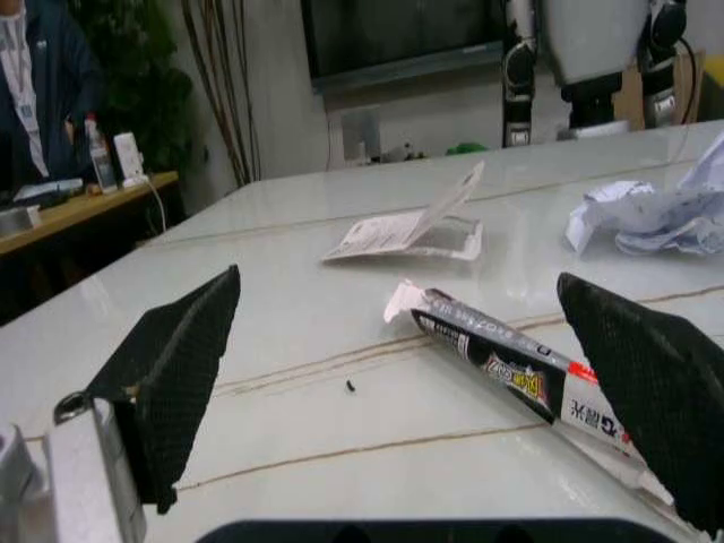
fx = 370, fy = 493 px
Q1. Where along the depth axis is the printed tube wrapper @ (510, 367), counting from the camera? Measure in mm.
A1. 205 mm

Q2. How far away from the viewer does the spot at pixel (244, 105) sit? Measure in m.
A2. 2.570 m

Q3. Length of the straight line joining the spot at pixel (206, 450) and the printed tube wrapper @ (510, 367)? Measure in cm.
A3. 18.5 cm

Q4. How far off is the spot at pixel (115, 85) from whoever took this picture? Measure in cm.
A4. 212.2 cm

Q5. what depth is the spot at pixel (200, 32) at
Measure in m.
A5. 2.250 m

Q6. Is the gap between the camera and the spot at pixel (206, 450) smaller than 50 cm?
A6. Yes

